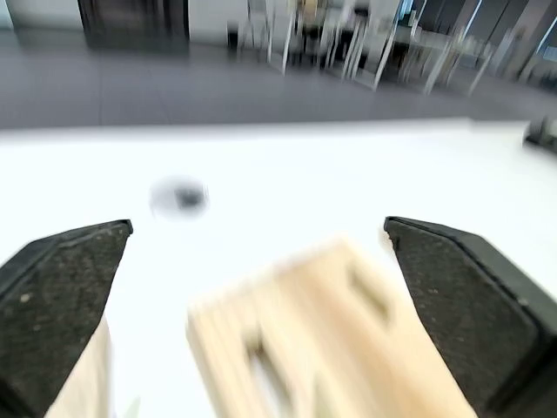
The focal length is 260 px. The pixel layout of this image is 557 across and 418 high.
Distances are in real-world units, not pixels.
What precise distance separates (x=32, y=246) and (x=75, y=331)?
2.5 centimetres

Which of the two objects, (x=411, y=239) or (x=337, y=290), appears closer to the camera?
(x=411, y=239)

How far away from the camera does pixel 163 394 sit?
0.524 ft

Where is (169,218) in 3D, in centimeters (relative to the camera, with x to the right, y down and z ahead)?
(-11.2, 0.1, 28.5)

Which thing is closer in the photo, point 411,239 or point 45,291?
point 45,291

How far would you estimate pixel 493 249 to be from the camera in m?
0.06

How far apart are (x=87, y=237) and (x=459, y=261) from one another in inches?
3.80

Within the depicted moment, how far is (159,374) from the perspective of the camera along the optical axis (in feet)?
0.55

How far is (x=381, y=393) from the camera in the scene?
16.5cm

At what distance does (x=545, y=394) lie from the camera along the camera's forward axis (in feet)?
0.15

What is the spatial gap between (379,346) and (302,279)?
0.07 m

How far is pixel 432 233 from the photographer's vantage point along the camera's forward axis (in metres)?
0.07

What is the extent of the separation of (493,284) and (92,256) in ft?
0.33

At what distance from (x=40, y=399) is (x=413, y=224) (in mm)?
108

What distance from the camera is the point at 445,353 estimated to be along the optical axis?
69 millimetres

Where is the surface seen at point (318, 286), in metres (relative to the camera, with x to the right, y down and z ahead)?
(0.039, 0.059, 0.224)

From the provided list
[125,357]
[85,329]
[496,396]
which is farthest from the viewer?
[125,357]

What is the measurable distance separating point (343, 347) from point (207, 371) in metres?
0.09

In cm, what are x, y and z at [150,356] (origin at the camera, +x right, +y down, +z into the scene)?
(-8.1, 9.2, 17.5)

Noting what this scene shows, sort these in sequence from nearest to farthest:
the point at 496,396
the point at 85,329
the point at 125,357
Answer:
the point at 496,396
the point at 85,329
the point at 125,357

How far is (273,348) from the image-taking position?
17.5 cm

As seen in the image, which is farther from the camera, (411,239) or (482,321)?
(411,239)

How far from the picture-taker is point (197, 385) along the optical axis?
16.5 cm
